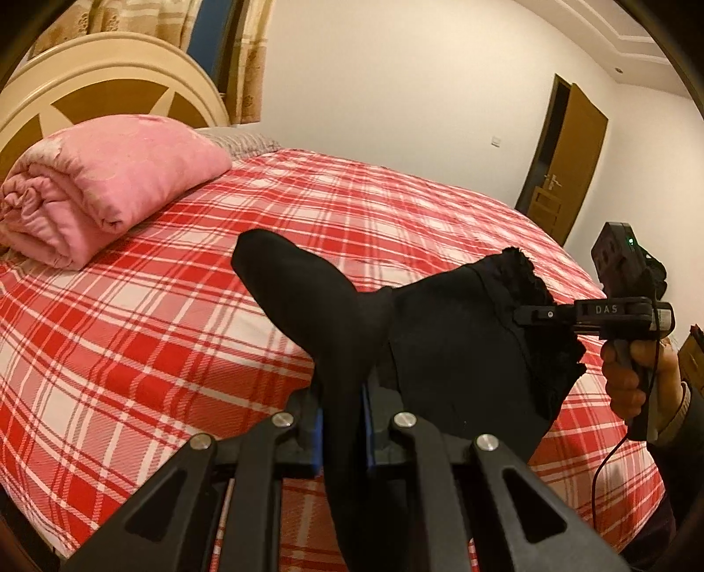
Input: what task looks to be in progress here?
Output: Two grippers are holding up a black piece of fabric over a bed, possibly to fold or spread it.
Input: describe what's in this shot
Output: A gripper in the foreground and a second hand-held gripper on the right hold a black cloth over a bed with a red and white plaid cover, with folded pink bedding by the headboard and a brown door ajar in the background.
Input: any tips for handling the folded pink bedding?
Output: Support it from below so it stays folded.
Input: I'm trying to tell which is farther from the camera, the bed near column 175, row 333 or the spot at column 174, row 163. Answer in a sentence.
Output: The spot at column 174, row 163 lies farther out.
